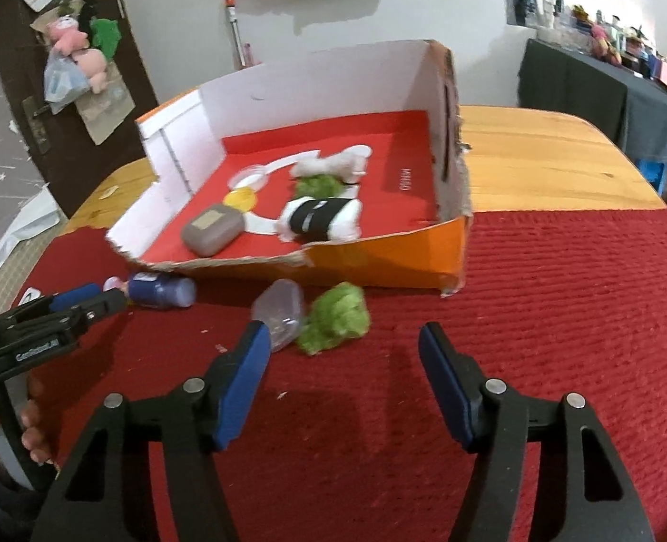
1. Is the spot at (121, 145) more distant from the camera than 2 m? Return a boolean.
false
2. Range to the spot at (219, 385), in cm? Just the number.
7.7
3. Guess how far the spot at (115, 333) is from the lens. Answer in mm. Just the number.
193
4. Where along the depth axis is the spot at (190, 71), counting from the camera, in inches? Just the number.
43.0
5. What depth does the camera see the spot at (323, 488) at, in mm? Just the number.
106
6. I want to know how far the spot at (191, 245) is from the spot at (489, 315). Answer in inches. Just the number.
8.4
